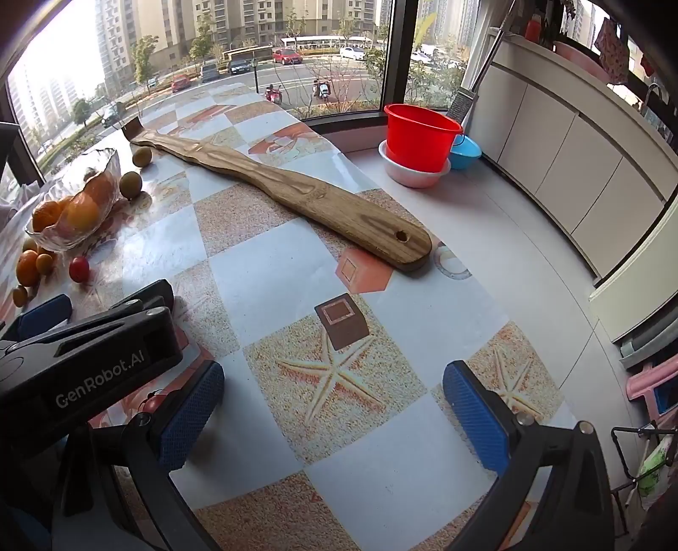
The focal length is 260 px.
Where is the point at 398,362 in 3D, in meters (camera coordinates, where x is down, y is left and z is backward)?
(0.034, -0.031, -0.115)

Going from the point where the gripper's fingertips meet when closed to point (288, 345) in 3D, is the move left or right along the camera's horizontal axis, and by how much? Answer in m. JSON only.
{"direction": "left", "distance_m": 0.022}

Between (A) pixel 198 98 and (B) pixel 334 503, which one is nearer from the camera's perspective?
(B) pixel 334 503

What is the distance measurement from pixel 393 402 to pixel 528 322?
2.948 ft

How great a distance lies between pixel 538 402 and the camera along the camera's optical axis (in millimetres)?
96

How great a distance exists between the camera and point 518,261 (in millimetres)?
859

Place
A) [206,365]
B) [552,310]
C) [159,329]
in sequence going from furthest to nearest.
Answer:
[552,310] > [206,365] > [159,329]

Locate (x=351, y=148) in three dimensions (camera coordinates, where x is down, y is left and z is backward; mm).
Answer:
(-710, -97, -1176)

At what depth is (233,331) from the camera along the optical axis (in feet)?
0.40

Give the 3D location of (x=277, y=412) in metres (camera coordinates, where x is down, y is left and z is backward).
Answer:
(0.054, 0.024, -0.104)

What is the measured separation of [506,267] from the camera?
0.84 m

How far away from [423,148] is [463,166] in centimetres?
39.3

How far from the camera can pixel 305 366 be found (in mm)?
115

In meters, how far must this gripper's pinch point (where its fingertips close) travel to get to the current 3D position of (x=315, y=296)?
0.04

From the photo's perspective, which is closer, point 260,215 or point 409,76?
point 260,215

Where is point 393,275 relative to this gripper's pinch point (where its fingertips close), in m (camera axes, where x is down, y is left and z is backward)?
(-0.044, -0.032, -0.010)

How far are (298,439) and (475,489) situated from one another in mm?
86

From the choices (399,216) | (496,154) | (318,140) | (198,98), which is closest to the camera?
(399,216)

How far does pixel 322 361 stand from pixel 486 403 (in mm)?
73

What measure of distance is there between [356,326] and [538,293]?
1.03 meters

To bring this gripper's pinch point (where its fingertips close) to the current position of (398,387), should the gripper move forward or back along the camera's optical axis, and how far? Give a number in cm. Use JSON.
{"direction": "back", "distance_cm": 2.0}

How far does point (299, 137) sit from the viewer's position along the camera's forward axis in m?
0.22

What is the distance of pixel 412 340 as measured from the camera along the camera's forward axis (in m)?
0.12

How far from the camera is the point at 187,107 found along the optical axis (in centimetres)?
30.5

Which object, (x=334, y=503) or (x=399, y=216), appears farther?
(x=399, y=216)

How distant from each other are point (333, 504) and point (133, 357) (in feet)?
0.32

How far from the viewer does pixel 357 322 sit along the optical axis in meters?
0.13
